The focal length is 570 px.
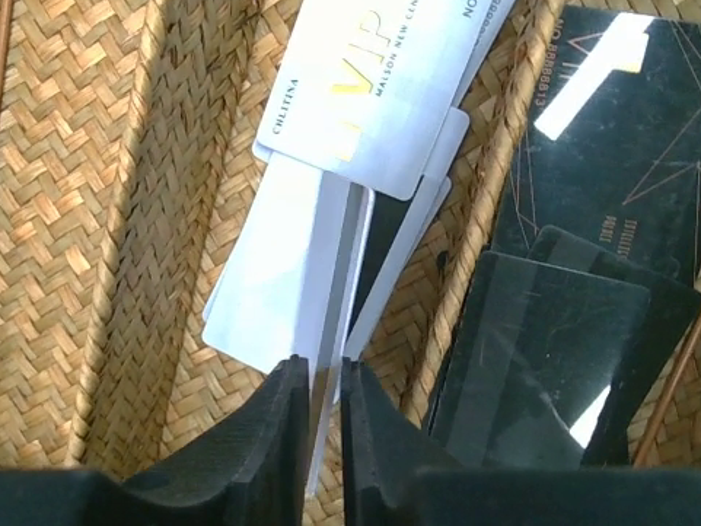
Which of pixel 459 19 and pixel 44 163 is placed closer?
pixel 459 19

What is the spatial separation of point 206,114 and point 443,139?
0.238ft

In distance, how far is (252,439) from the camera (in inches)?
3.50

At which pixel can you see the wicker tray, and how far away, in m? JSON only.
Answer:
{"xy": [70, 238], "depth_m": 0.208}

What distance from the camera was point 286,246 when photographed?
0.633ft

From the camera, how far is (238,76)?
18.7 centimetres

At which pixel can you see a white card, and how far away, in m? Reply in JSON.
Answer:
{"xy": [335, 289], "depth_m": 0.183}

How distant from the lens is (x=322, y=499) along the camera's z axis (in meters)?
0.21

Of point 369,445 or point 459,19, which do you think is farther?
point 459,19

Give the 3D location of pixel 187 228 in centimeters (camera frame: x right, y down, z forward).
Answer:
(-5.3, -1.1, 18.5)

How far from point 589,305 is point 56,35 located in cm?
19.8

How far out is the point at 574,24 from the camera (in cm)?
17.1

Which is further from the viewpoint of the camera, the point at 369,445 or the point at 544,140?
the point at 544,140

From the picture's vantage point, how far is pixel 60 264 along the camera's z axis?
211 millimetres

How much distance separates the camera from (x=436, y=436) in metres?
0.19

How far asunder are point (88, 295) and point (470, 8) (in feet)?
0.54

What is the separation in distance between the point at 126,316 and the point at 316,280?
0.06 m

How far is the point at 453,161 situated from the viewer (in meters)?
0.18

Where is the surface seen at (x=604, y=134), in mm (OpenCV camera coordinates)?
(76, -38, 173)
